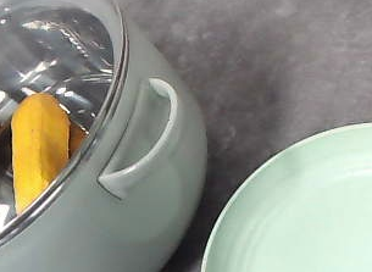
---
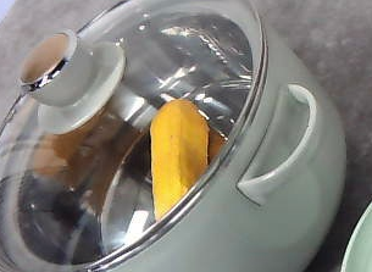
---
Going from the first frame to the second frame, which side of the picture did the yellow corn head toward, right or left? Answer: Right.
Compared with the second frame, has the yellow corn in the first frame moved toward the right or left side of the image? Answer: Left.
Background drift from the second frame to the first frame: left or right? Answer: Left.
